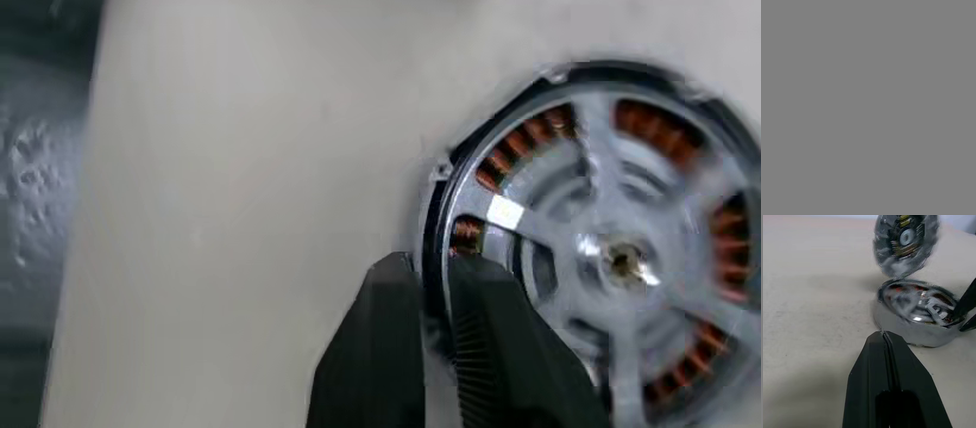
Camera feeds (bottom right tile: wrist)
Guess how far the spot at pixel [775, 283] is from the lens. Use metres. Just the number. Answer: 0.22
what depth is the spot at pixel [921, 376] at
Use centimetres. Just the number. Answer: 6
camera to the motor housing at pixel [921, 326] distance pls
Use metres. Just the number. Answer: 0.15
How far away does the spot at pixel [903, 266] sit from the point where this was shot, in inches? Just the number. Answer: 8
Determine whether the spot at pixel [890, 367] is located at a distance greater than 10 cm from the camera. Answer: Nope
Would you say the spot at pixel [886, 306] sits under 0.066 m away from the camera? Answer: Nope
